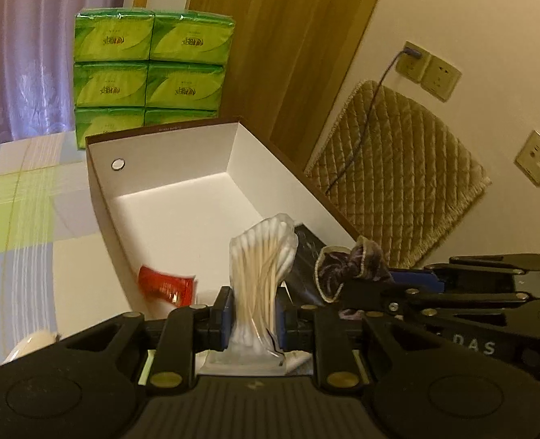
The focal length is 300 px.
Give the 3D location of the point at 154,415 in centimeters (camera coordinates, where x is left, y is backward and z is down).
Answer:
(2.3, -4.8, 3.9)

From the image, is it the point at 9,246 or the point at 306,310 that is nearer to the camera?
the point at 306,310

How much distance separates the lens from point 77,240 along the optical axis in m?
0.350

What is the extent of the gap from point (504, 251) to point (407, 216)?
0.854 ft

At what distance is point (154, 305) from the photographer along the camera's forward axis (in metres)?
0.324

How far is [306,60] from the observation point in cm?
69.5

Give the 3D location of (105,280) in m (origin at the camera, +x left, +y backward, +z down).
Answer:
(0.201, -0.327, 0.075)

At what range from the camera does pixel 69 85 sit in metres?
1.028

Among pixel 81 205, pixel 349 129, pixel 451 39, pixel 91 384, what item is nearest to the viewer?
pixel 91 384

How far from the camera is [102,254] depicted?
13.79 inches

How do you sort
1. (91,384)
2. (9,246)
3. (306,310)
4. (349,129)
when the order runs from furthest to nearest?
(349,129) → (9,246) → (306,310) → (91,384)

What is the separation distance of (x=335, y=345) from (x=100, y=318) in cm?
31.3

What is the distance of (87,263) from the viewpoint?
0.333 metres

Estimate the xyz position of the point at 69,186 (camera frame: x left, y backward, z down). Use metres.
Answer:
(0.320, -0.406, -0.053)

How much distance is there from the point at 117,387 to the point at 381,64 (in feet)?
2.812

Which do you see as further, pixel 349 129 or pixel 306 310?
pixel 349 129

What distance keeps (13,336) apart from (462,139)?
2.860 feet

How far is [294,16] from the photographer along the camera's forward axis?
57.8 cm

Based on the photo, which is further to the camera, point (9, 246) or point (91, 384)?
point (9, 246)

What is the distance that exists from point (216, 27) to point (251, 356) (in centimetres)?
47.5

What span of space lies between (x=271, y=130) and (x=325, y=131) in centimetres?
19.8

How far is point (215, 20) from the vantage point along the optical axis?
0.404 meters

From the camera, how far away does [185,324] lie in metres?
0.086
